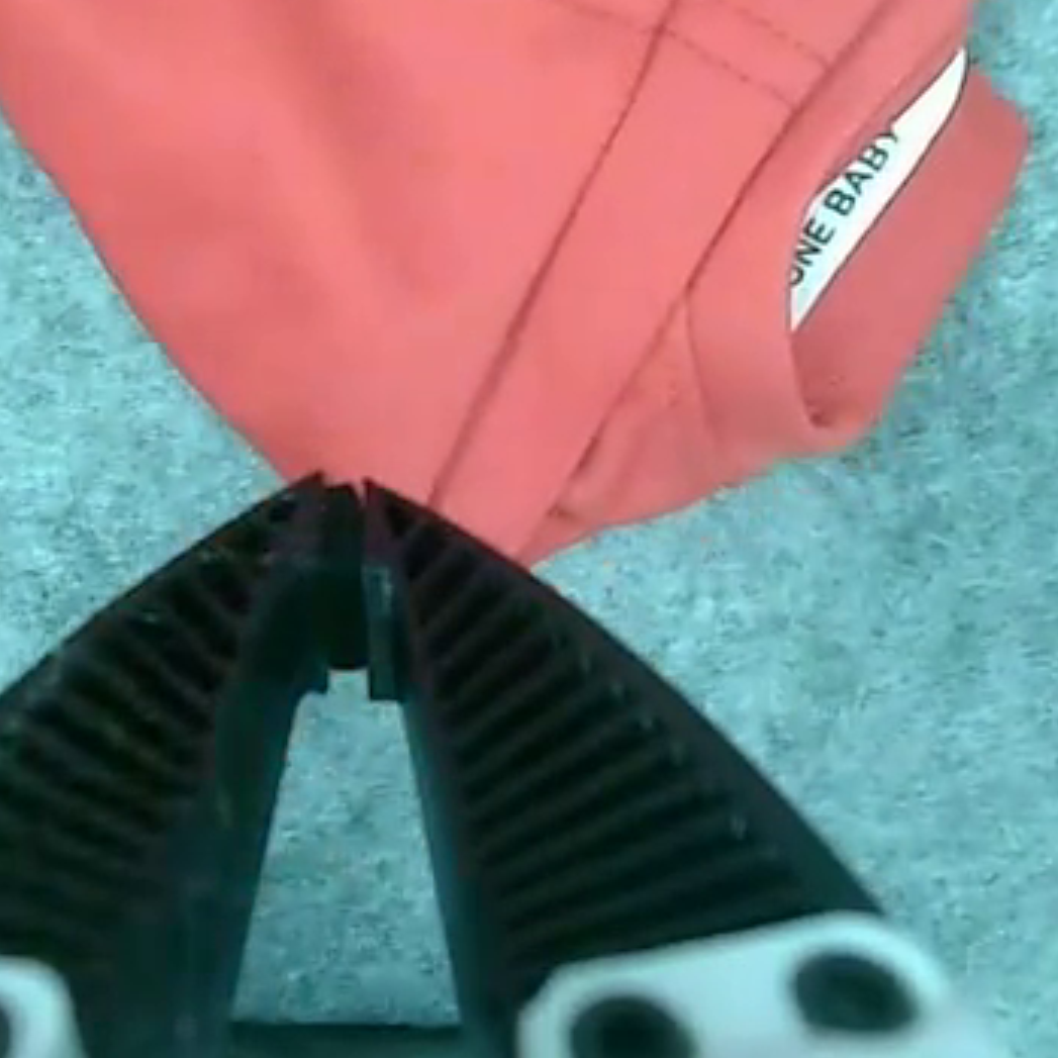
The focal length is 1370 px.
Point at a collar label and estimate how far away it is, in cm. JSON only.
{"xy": [865, 210], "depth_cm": 18.8}
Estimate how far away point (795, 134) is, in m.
0.183
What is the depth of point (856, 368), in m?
0.197
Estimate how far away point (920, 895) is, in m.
0.258
